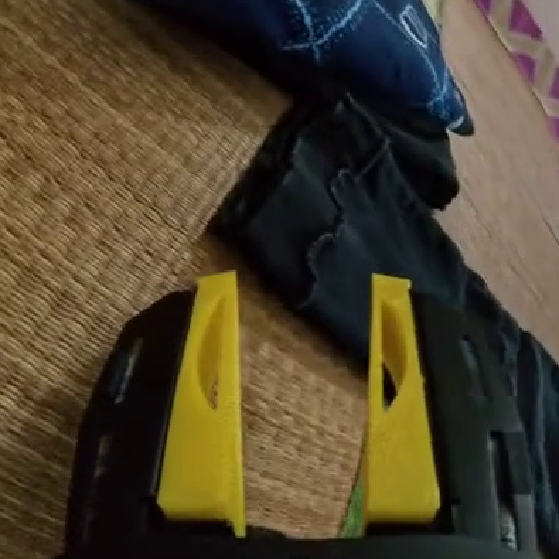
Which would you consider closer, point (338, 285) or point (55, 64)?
point (55, 64)

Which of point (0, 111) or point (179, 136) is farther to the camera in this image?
point (179, 136)

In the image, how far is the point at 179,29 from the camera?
8.76 inches

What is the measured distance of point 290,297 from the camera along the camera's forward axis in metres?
0.216

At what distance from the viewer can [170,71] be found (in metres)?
0.212

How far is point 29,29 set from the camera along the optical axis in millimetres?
158

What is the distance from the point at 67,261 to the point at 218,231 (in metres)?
0.080

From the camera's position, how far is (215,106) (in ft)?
0.745

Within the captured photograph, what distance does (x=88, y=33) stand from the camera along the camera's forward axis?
0.594 feet

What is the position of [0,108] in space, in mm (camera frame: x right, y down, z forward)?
(-127, -75, 144)

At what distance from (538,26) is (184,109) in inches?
81.40

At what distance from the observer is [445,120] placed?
34.1 cm

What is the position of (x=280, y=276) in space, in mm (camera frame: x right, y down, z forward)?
(1, -2, 211)

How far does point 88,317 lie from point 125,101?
11.4 cm

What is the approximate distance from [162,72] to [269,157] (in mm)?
83

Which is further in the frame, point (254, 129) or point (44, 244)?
point (254, 129)

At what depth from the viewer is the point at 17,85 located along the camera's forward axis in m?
0.151

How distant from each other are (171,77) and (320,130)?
0.102 metres

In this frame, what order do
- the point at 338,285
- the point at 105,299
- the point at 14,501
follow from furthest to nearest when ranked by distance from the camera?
the point at 338,285 > the point at 105,299 > the point at 14,501

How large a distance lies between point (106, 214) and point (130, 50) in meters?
0.105

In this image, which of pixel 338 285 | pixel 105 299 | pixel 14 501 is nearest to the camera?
pixel 14 501

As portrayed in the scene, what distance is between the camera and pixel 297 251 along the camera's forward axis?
0.717 ft

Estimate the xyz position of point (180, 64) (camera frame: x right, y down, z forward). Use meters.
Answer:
(-0.063, -0.130, 0.218)
